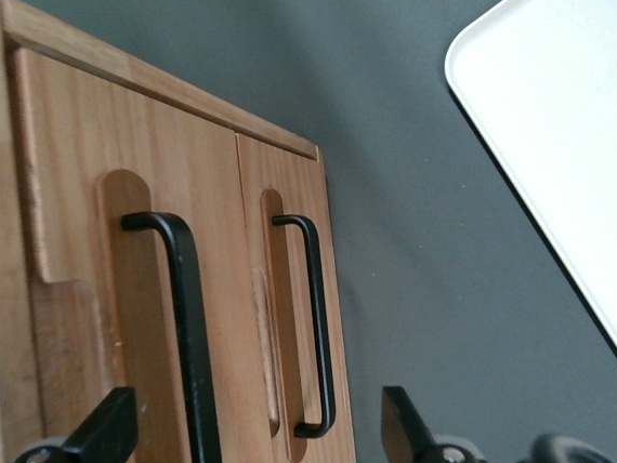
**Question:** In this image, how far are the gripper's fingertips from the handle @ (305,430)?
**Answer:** 18.4 centimeters

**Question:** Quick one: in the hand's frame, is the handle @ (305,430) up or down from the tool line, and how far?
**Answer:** 10.3 centimeters down

